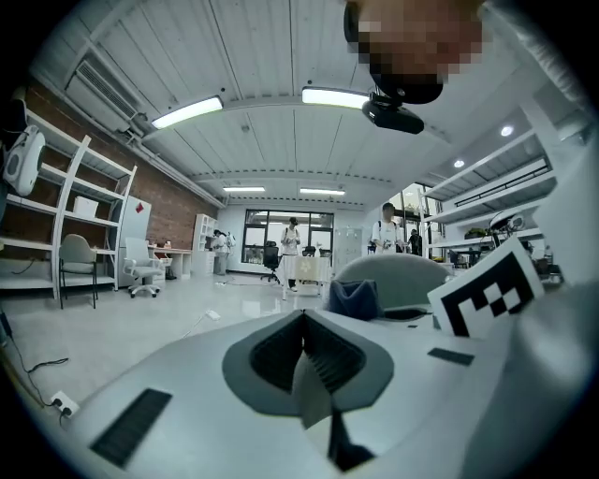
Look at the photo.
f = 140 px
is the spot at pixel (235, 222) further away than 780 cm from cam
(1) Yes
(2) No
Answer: (2)
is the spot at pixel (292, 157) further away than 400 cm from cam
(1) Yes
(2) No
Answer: (2)
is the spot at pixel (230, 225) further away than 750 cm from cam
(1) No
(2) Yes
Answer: (1)
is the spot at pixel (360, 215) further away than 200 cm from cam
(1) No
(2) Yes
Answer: (2)
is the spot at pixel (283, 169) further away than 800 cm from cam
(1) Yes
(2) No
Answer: (2)
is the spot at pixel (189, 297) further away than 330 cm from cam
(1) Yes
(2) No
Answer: (2)
